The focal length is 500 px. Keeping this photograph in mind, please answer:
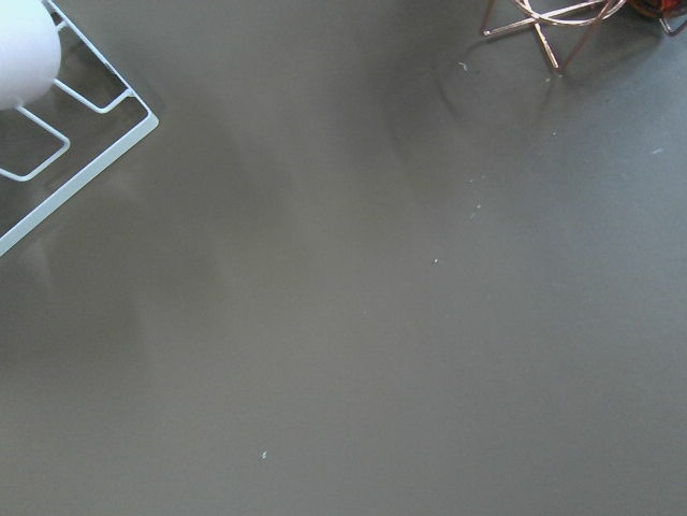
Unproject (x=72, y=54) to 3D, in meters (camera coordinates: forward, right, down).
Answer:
(0.374, -0.204, -0.155)

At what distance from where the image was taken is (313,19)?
1.229 ft

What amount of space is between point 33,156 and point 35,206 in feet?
0.123

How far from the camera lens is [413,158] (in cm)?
35.3

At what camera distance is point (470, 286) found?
33.6 cm

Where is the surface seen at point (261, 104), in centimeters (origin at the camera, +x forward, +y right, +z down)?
(36.4, -6.0, -11.4)

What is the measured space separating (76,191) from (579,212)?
35.3 centimetres

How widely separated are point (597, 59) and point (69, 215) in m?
0.396

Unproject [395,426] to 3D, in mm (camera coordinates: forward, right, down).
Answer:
(324, 33, 107)

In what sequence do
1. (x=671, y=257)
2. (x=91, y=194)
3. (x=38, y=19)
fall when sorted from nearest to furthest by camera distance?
(x=38, y=19) < (x=671, y=257) < (x=91, y=194)

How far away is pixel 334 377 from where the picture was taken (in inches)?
13.00

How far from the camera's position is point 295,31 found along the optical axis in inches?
14.71

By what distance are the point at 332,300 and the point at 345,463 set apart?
0.105 metres

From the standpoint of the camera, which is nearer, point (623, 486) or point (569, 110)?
point (623, 486)

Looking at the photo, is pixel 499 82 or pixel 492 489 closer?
pixel 492 489

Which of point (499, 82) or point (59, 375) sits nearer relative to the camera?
point (59, 375)

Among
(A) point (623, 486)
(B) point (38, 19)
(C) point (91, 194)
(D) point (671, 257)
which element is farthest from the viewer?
(C) point (91, 194)

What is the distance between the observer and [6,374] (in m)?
0.338

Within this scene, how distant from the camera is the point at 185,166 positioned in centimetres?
35.8

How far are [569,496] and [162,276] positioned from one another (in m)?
0.301

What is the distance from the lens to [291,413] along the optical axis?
0.327 m

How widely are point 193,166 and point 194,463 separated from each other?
0.665 feet

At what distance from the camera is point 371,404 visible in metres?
0.326
